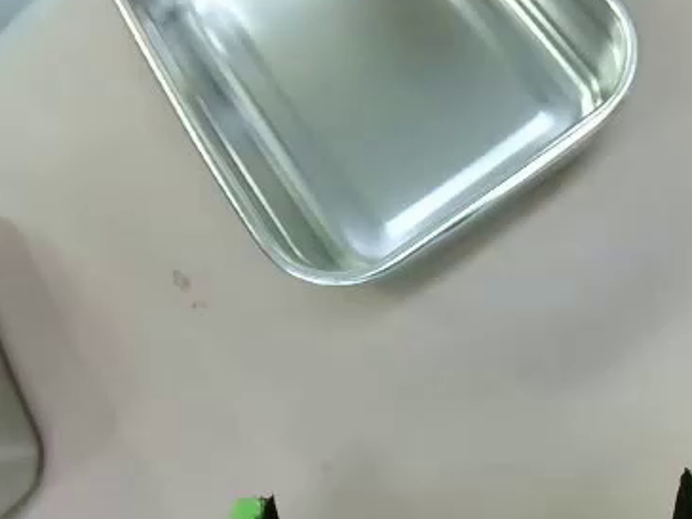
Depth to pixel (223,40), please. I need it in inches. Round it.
The depth is 11 in.
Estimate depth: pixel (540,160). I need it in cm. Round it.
Its depth is about 20 cm.
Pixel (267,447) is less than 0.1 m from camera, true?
No
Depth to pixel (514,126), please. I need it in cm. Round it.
That's 24 cm.
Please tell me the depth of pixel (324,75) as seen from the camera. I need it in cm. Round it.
The camera is 26 cm from pixel (324,75).
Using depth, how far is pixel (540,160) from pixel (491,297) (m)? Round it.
It's about 0.06 m.
